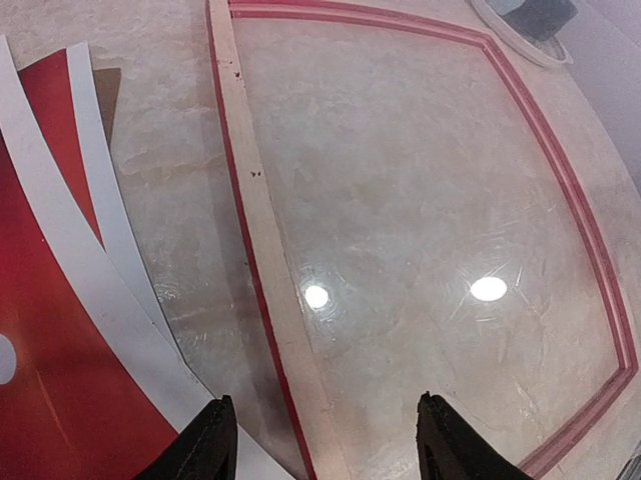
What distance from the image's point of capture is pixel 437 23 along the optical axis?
0.33 metres

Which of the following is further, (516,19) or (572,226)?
(516,19)

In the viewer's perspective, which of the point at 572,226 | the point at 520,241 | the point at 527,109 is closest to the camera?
the point at 520,241

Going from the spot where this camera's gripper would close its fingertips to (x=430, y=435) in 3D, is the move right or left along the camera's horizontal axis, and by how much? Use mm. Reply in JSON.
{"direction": "right", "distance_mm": 28}

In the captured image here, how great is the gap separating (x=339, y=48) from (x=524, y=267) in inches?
9.24

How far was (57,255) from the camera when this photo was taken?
0.15 meters

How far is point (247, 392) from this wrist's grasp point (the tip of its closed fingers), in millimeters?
78

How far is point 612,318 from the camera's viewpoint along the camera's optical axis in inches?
10.55

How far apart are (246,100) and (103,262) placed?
0.14 metres

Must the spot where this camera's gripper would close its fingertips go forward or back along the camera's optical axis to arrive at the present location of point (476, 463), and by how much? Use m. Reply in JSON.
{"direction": "back", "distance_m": 0.037}

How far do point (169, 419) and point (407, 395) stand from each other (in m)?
0.13

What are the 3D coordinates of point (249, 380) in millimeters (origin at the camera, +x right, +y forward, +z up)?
(-35, 161, -68)

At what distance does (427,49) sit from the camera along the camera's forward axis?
1.024 feet

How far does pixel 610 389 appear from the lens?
23.1 cm

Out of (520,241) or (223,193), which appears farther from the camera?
(520,241)

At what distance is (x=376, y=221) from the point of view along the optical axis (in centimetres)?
21.7

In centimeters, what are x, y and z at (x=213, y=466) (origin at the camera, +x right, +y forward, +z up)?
(-2.7, 7.4, -5.7)

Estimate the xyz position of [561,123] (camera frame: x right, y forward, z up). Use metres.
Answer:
(0.305, 0.361, 0.149)

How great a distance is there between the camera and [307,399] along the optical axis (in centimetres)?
15.9

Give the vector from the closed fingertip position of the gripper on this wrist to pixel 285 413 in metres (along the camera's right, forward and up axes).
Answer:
(-0.019, 0.067, -0.036)

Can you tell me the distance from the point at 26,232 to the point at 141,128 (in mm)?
94

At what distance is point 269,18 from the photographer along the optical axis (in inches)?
10.29

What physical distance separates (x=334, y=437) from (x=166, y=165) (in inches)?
6.88

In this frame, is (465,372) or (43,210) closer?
(43,210)

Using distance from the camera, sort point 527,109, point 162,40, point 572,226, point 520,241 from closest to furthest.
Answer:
point 162,40
point 520,241
point 572,226
point 527,109

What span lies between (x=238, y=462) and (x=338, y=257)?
12.2 centimetres

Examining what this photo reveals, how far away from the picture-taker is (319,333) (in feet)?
0.60
